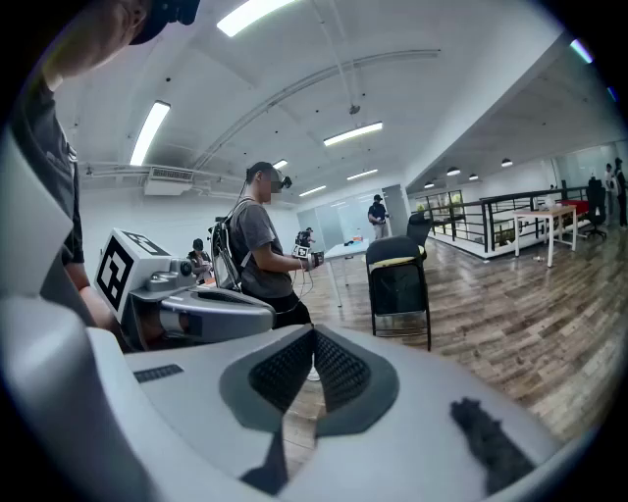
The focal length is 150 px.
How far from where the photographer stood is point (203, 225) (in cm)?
319.0

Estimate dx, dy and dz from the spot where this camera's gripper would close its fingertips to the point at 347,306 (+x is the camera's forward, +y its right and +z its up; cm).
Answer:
(193.5, 45.8, -75.5)

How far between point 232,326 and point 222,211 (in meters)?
4.52

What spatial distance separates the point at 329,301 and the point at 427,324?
5.216ft

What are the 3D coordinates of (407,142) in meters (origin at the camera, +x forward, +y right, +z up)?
(3.575, 2.850, 3.402)

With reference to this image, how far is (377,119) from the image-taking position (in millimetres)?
2832

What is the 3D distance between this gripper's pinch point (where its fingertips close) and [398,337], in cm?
149.2

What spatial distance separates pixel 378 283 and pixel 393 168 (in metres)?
5.39

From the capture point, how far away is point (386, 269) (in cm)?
114.4

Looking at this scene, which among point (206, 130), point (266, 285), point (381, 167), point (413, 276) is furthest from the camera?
point (381, 167)

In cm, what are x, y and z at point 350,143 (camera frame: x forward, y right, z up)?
(383.3, 102.8, 325.4)

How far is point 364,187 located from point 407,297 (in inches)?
187.39

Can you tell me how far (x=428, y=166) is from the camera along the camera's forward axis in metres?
3.06

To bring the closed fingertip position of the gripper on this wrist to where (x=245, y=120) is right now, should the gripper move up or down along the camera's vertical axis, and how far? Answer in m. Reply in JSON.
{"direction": "up", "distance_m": 2.377}

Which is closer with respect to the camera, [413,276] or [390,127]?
[413,276]

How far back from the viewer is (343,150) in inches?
163.34

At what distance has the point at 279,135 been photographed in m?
2.97

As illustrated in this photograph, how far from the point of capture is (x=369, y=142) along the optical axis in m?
3.85

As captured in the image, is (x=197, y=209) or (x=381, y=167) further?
(x=381, y=167)

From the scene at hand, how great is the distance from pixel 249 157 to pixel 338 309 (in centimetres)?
425.8

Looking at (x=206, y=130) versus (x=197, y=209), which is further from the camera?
(x=197, y=209)

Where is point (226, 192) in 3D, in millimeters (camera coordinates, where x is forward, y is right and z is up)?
(3559, -2512, 1617)

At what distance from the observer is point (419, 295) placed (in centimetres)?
99.8

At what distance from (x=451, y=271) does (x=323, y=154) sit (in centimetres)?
457.6

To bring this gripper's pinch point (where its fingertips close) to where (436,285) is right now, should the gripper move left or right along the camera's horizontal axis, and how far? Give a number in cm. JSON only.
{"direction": "right", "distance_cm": 168.4}

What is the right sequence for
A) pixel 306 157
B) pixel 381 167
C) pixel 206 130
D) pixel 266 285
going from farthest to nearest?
pixel 381 167, pixel 306 157, pixel 206 130, pixel 266 285

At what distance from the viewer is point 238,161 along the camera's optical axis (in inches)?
135.25
